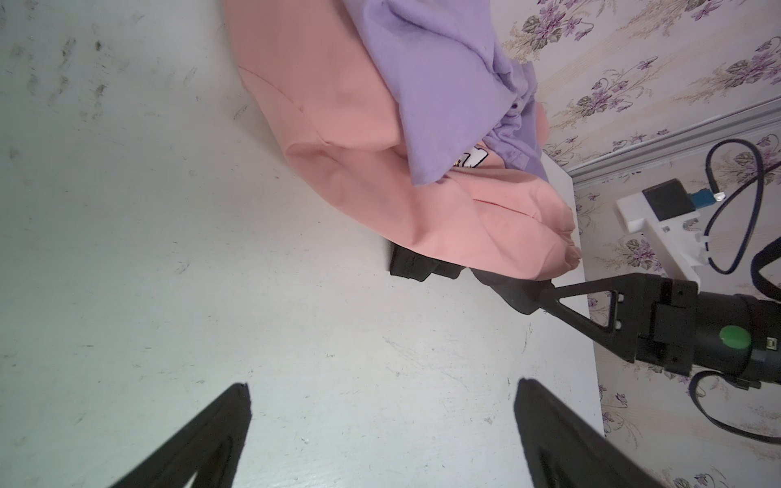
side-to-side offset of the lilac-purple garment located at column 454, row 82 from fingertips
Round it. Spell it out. Right: five centimetres
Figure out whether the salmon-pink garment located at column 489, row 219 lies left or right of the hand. Right
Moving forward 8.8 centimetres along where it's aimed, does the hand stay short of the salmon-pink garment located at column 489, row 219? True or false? True
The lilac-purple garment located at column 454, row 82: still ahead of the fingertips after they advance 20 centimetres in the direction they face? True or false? False
